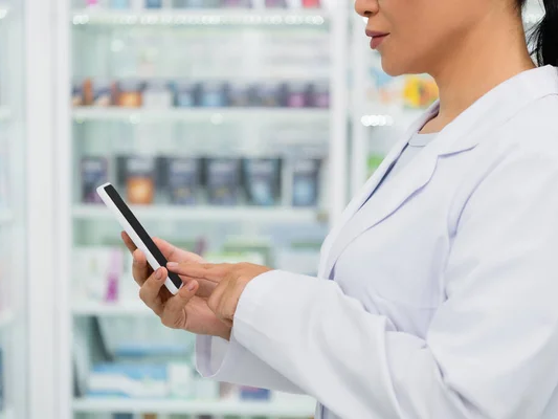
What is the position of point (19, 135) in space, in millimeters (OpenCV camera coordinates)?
(-1045, -297, 3142)

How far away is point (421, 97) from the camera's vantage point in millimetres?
3237

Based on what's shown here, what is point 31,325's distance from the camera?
3.22 m

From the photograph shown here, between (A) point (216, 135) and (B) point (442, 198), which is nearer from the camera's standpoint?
(B) point (442, 198)

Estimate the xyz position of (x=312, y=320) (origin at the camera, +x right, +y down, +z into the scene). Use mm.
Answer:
(38, 124, 876)

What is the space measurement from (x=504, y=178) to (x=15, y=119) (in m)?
2.68

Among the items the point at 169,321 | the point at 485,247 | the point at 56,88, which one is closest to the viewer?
the point at 485,247

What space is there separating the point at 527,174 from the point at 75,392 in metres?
2.92

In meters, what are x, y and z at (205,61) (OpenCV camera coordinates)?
(-0.34, -0.68, 3.60)

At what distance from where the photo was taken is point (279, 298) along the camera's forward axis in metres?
0.91

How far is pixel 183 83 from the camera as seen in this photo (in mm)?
3259

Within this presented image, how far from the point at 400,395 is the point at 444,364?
0.06m

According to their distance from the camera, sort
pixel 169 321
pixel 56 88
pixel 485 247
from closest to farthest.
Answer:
1. pixel 485 247
2. pixel 169 321
3. pixel 56 88

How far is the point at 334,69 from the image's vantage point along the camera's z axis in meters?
3.09

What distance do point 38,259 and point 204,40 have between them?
1.23 meters

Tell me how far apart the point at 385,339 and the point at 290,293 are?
128 millimetres

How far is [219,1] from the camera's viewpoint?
10.8ft

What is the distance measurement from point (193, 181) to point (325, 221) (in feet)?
1.92

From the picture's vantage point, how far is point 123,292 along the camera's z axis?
3.37m

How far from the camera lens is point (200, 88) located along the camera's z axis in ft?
10.7

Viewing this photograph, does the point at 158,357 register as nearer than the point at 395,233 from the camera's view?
No

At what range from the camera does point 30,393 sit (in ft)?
10.6

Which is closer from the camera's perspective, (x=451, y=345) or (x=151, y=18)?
(x=451, y=345)
